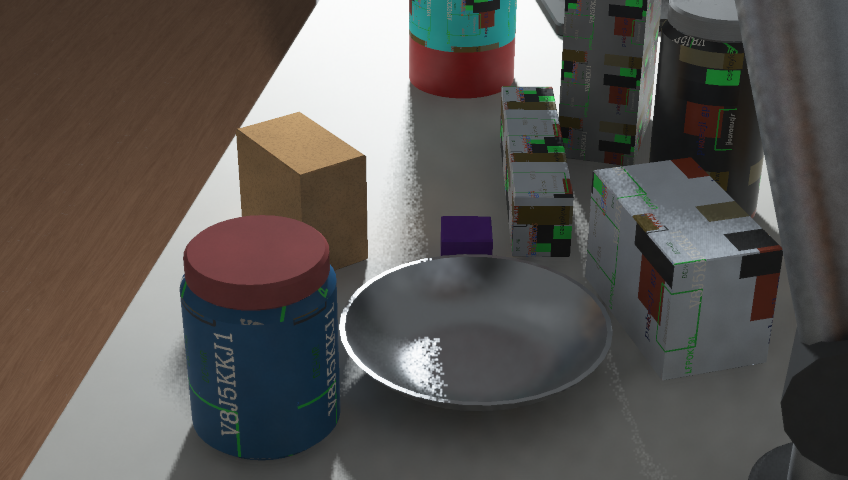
- Depth reading at the box at (682, 267)? In millimeters, please. Number only.
= 768
- Please give distance of the box at (682, 267) from the jar at (261, 336). In millimeters, please. Number only.
= 235
- Okay, how far behind the jar at (261, 336) does the spot at pixel (723, 11) sit? In millimeters, please. Number only.
= 192
